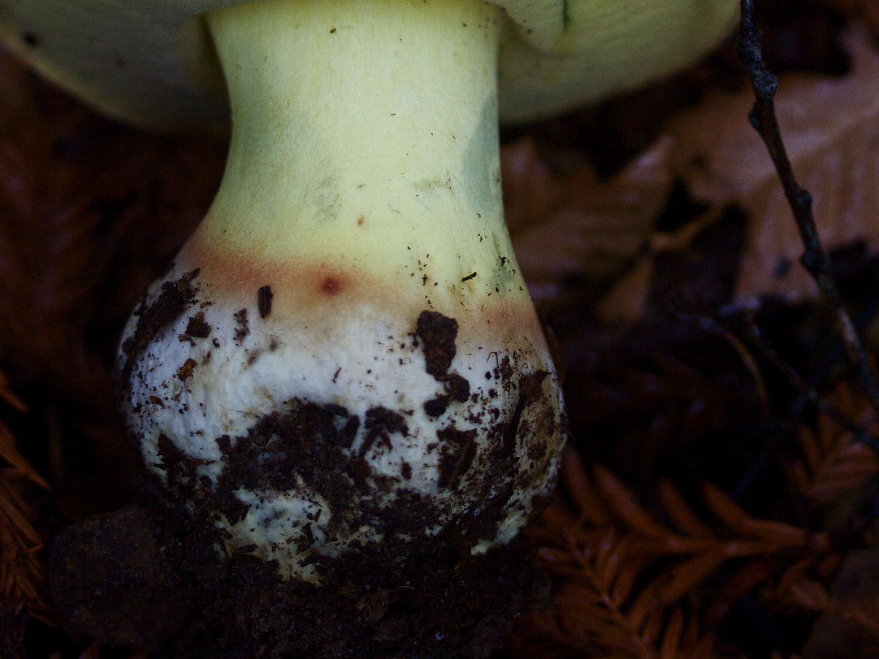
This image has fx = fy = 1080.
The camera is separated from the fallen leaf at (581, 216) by 0.232 metres.
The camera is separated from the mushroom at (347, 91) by 0.172 metres.
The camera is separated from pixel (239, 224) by 0.174 metres.
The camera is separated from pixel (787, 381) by 0.211 metres.
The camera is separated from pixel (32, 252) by 0.215 metres.
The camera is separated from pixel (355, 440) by 0.159 metres.
